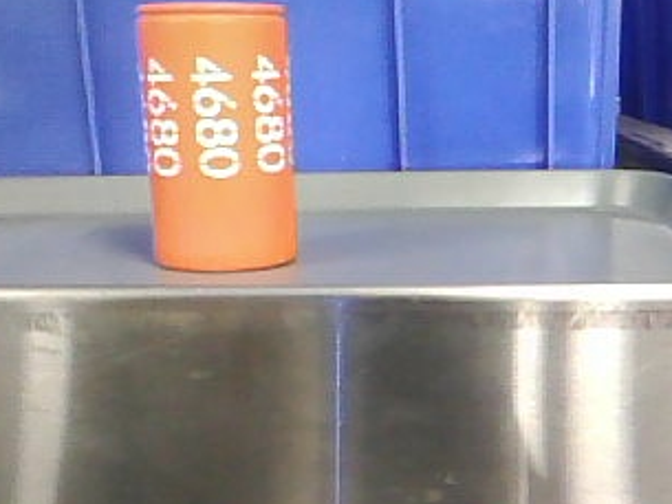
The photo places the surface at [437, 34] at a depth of 487 mm.
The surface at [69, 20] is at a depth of 500 mm.
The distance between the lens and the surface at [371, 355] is 229 mm.
